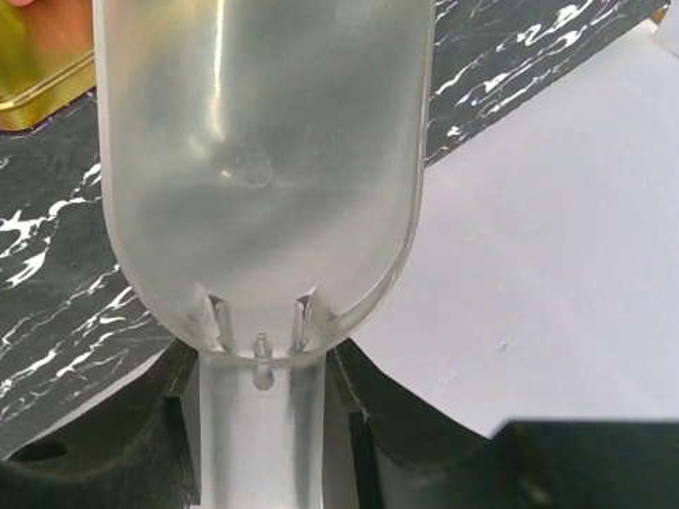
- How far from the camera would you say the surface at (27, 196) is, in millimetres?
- Around 247 millimetres.
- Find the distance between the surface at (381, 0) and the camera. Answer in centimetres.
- Its depth is about 10.4 centimetres.
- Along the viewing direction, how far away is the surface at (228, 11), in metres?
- 0.100 metres or so.
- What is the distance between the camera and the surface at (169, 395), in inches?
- About 3.6 inches from the camera.
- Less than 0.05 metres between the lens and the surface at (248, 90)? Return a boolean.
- false
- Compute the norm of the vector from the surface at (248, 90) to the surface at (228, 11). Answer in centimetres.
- They're about 1.3 centimetres apart.
